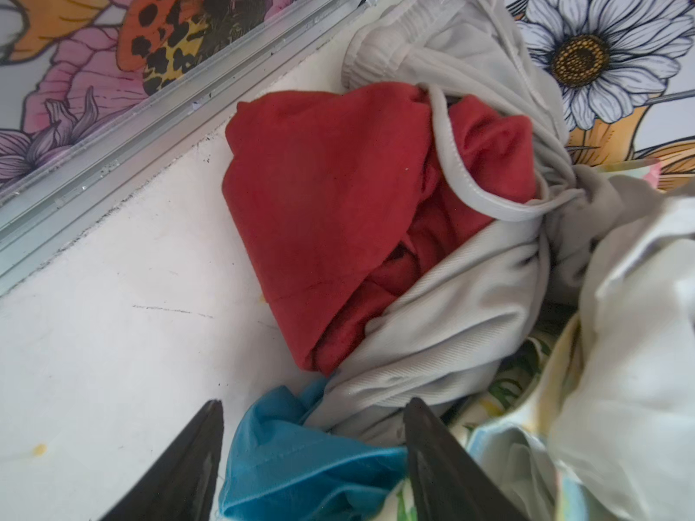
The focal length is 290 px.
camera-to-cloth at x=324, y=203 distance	0.13 metres.
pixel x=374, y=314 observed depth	0.15 metres.
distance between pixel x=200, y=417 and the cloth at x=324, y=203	0.09 metres.
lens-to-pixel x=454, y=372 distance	0.14 metres.
